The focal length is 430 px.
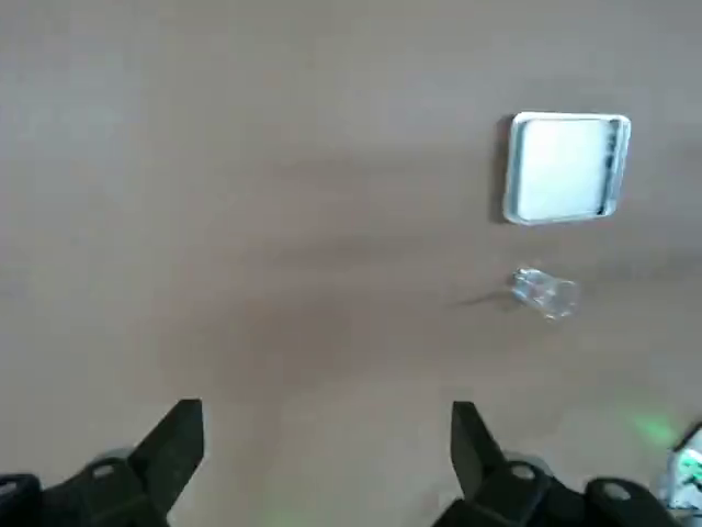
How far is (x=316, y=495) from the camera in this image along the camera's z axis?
0.659 meters

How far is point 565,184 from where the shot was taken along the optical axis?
23.26 inches

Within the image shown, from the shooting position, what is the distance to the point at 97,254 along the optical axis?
0.469m

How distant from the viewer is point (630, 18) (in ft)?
1.921

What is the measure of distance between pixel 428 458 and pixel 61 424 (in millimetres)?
532

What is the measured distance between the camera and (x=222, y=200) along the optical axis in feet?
1.617

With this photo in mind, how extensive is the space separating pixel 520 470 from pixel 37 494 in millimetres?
108

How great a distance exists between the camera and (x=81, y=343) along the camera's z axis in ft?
1.609

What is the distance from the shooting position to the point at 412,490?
2.352ft

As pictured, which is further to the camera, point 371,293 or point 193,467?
point 371,293

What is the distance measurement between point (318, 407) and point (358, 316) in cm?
14.7

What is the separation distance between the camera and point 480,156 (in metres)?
0.577

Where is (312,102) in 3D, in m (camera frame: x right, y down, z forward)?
(-0.047, -0.193, 0.492)

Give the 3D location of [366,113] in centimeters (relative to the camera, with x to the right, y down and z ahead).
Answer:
(1.7, -18.9, 51.5)

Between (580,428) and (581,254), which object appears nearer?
(581,254)

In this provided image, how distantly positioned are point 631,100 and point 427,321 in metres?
0.446

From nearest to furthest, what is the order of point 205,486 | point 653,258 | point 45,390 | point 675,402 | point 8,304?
point 8,304
point 45,390
point 205,486
point 653,258
point 675,402
